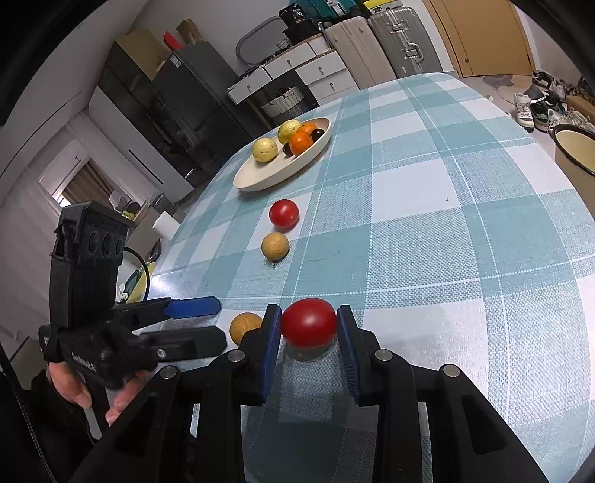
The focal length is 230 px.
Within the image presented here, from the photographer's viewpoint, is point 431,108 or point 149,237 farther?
point 149,237

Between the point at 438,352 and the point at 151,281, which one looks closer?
the point at 438,352

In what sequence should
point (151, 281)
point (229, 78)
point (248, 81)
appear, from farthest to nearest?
point (229, 78)
point (248, 81)
point (151, 281)

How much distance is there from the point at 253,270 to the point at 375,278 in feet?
0.428

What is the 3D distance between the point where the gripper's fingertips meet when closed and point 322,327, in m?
0.013

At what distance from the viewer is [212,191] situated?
54.2 cm

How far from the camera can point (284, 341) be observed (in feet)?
0.525

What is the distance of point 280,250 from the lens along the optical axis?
205 millimetres

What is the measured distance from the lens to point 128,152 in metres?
2.354

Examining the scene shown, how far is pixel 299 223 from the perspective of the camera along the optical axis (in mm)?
237

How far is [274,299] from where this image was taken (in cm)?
19.2

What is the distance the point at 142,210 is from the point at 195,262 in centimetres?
116.7

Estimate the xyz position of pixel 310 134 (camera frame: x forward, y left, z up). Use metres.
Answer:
(0.338, -0.004, 0.202)

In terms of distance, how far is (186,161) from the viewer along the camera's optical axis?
8.072ft

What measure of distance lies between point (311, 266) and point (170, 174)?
3385 mm

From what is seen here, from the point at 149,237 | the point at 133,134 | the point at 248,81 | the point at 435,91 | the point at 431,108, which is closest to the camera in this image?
the point at 431,108

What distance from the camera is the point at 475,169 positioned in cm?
15.3

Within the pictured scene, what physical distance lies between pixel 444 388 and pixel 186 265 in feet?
1.268

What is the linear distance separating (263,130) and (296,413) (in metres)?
2.330

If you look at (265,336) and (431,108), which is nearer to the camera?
(265,336)

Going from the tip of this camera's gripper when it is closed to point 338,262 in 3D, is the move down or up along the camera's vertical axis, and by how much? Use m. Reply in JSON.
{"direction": "up", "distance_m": 0.032}

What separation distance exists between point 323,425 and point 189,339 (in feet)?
0.303

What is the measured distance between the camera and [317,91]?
4.680ft

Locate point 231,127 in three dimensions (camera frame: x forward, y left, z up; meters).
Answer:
(1.830, 0.731, 1.230)

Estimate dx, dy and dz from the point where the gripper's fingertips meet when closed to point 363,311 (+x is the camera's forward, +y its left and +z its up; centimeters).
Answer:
(1.4, -3.5, 0.1)

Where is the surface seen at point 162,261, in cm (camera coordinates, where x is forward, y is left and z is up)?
(45.0, 33.5, -1.0)

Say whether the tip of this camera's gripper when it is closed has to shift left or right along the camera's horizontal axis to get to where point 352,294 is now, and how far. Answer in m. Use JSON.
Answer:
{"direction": "right", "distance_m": 0.030}
